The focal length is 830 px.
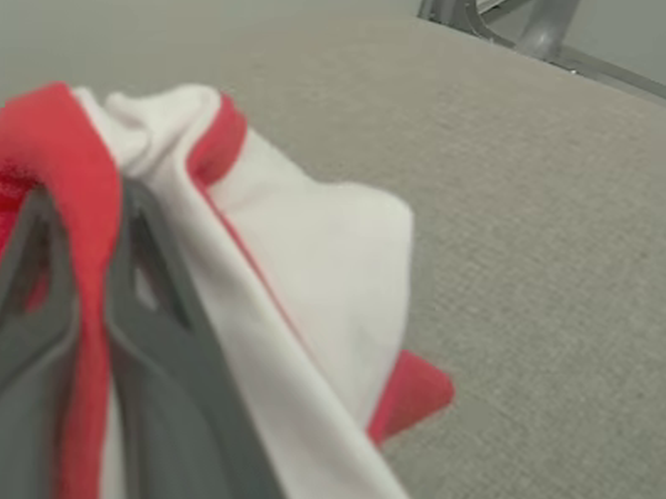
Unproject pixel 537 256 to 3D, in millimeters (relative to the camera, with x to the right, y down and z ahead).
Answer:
(77, 2, 355)

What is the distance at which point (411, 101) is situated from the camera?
43.6 cm

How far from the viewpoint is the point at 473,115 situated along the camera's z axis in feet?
1.45

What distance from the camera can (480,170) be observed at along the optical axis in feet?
1.30

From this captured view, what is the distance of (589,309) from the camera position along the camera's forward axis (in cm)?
33.6

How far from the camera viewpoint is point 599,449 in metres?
0.28

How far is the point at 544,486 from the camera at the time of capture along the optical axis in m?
0.27

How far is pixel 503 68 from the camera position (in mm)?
496

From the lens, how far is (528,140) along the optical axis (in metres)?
0.43

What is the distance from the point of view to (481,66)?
1.620 feet

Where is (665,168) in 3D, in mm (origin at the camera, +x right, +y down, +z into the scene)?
(153, -40, 439)
